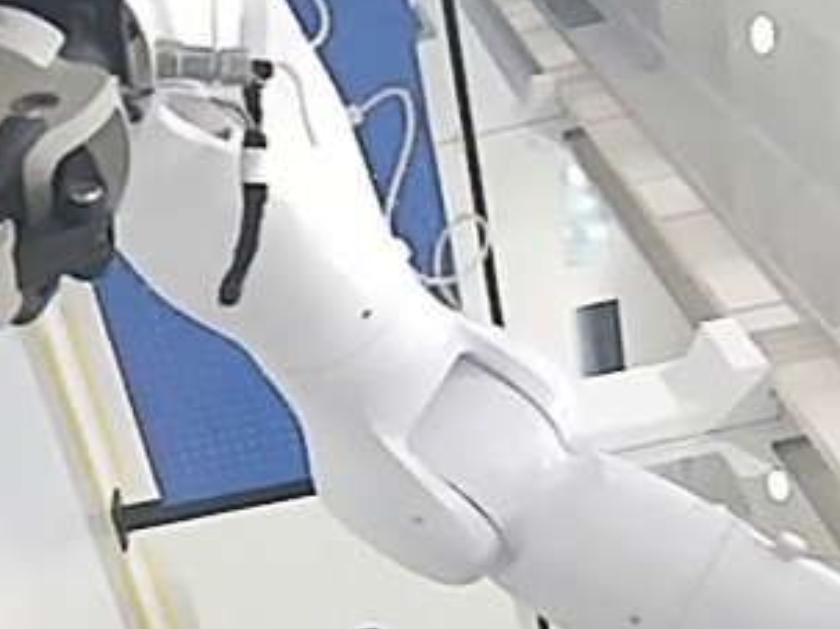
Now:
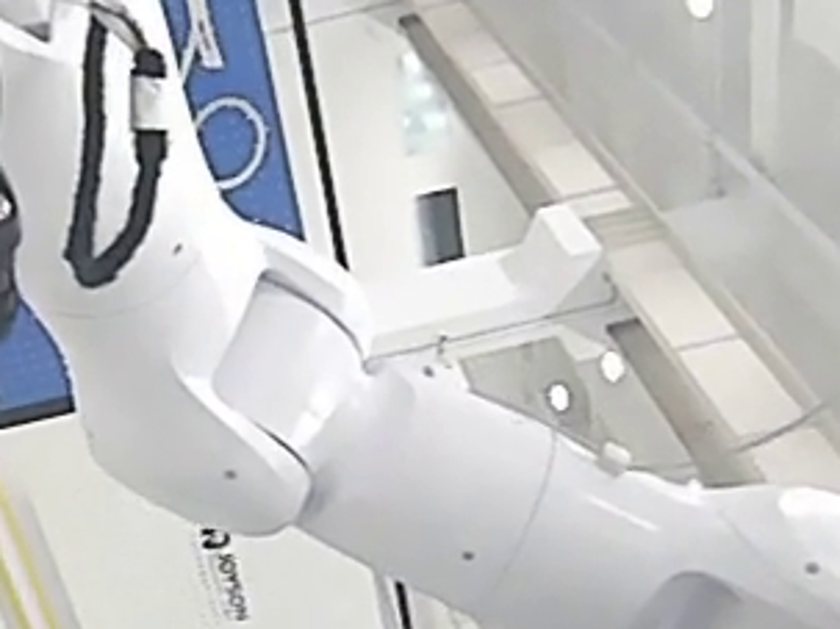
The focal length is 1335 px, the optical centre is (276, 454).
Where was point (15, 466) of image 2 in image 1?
[175, 562]
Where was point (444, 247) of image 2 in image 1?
[605, 359]
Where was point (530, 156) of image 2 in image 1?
[695, 269]
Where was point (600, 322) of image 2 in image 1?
[765, 439]
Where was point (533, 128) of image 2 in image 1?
[698, 241]
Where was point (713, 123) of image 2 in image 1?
out of view
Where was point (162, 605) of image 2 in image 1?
out of view
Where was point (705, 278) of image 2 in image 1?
out of view
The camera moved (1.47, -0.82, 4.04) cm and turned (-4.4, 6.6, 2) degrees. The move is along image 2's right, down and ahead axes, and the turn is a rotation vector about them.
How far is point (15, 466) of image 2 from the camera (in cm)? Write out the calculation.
In image 1: (175, 562)
Lens distortion: small
Corrected for the turn = (175, 562) rotated by (4.4, -6.6, -2) degrees = (21, 466)
Disparity in x = 21 - 15 = 6 px, too small to triangulate
Depth by eye ≈ 368.9 cm
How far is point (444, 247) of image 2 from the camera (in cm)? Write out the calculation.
In image 1: (605, 359)
Lens distortion: small
Corrected for the turn = (605, 359) rotated by (4.4, -6.6, -2) degrees = (443, 250)
Disparity in y = 250 - 247 = 3 px, too small to triangulate
Depth by eye ≈ 633.1 cm
